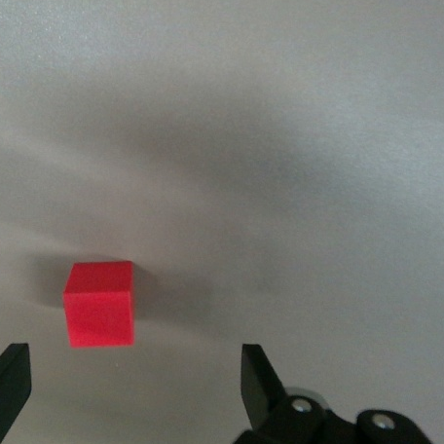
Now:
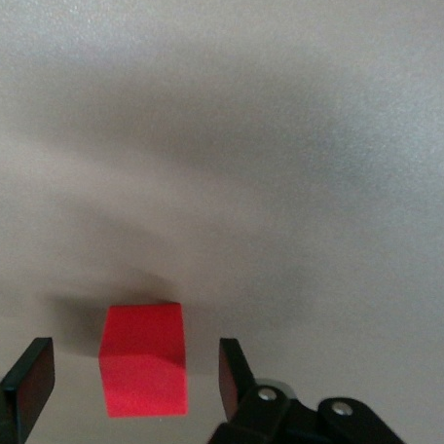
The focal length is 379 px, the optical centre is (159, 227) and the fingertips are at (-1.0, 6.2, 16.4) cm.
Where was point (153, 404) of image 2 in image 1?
[106, 336]
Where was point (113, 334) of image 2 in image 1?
[75, 281]
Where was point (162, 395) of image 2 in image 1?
[113, 329]
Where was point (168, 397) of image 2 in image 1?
[118, 331]
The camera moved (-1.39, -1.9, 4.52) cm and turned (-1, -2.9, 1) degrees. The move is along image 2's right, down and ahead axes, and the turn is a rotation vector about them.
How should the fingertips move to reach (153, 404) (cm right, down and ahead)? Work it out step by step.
Match in image 1: (106, 336)
Lens distortion: small
With the camera's turn undone = (106, 336) rotated by (1, 2.9, -1) degrees = (127, 329)
Parallax in y = 329 - 404 = -75 px
Pixels from centre = 329 - 227 = 102 px
Depth = (focal length · move down - pixels from centre · move ahead) / parallax = (379 · (-1.9) - 102 · 4.52) / (-75) = (-720.1 - 461.04) / (-75) = -1181.14 / (-75) = 15.7 cm
Right of the camera = (x - centre x) · depth / focal length = (153 - 159) · 15.7 / 379 = -0.2 cm
Down from the camera = (y - centre y) · depth / focal length = (404 - 227) · 15.7 / 379 = 7.3 cm
Offset = (right, down, depth) - fingertips = (-0.2, 7.3, 15.7) - (-1.0, 6.2, 16.4) = (0.8, 1.1, -0.7) cm
Between the fingers? maybe
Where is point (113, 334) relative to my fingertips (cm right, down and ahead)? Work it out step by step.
Match in image 1: (75, 281)
Lens distortion: small
With the camera's turn undone = (75, 281) rotated by (1, 2.9, -1) degrees = (96, 275)
Parallax in y = 275 - 334 = -59 px
Pixels from centre = 275 - 227 = 48 px
Depth = (focal length · move down - pixels from centre · move ahead) / parallax = (379 · (-1.9) - 48 · 4.52) / (-59) = (-720.1 - 216.96) / (-59) = -937.06 / (-59) = 15.9 cm
Right of the camera = (x - centre x) · depth / focal length = (113 - 159) · 15.9 / 379 = -1.9 cm
Down from the camera = (y - centre y) · depth / focal length = (334 - 227) · 15.9 / 379 = 4.5 cm
Offset = (right, down, depth) - fingertips = (-1.9, 4.5, 15.9) - (-1.0, 6.2, 16.4) = (-0.9, -1.7, -0.5) cm
Between the fingers? maybe
